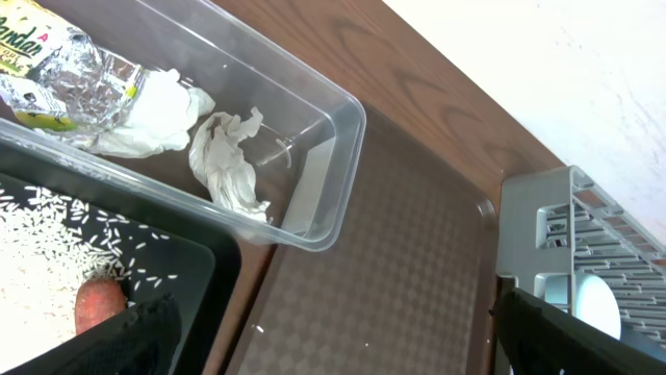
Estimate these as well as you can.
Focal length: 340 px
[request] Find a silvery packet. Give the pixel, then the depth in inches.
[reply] (62,68), 9.1 in
